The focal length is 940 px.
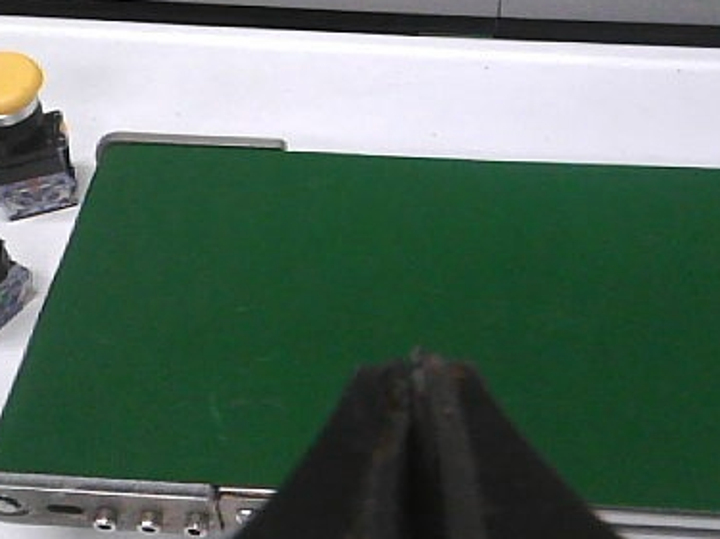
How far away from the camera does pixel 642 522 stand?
294 millimetres

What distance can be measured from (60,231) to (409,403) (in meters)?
0.381

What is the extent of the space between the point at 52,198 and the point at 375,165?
0.169m

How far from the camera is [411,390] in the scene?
0.358ft

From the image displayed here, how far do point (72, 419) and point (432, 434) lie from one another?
245 millimetres

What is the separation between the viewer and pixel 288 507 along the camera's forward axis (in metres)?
0.083

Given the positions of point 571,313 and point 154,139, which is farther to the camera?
point 154,139

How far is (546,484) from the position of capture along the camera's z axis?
8.6 cm

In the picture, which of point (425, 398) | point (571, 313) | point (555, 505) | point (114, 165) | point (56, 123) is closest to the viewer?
point (555, 505)

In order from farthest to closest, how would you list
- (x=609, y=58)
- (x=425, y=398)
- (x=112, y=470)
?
(x=609, y=58)
(x=112, y=470)
(x=425, y=398)

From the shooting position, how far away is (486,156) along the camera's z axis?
48.0cm

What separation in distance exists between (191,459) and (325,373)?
5.2 centimetres

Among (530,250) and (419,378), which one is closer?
(419,378)

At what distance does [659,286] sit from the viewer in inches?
13.61

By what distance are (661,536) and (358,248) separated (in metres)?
0.146

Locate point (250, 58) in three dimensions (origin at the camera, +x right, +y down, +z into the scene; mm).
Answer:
(-62, -120, 533)

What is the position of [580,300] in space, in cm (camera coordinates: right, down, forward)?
(8.1, 1.1, 34.3)

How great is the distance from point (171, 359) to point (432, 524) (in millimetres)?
247

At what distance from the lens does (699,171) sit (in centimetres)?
37.8

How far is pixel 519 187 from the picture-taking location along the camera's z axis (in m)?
0.376

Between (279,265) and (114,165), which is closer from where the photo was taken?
(279,265)

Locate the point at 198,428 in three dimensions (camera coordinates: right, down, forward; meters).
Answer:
(-0.053, 0.052, 0.316)

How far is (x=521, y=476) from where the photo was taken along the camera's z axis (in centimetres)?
8.7
